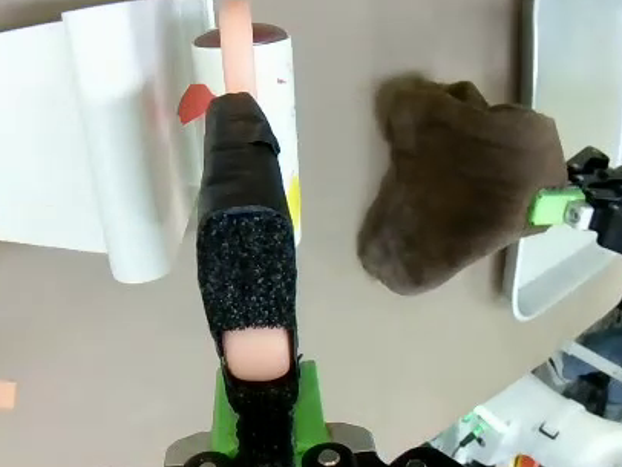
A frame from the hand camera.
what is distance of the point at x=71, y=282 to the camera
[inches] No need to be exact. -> About 11 in.
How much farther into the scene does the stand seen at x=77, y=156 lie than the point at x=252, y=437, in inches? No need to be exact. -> About 3 in.
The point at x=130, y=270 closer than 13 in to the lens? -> Yes.
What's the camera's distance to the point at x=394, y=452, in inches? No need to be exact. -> About 22 in.
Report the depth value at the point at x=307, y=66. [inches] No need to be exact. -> About 13 in.
